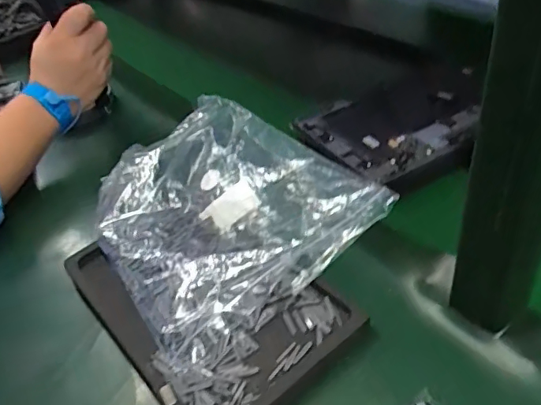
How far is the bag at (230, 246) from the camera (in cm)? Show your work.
Edges: (160, 349), (359, 175)
Physical size ~ 25.7 cm
Apparent size = sqrt((359 - 160)**2 + (349 - 175)**2) = 264 px
Focal length ~ 510 px
Distance = focal length * physical size / apparent size = 510 * 25.7 / 264 = 49.6 cm
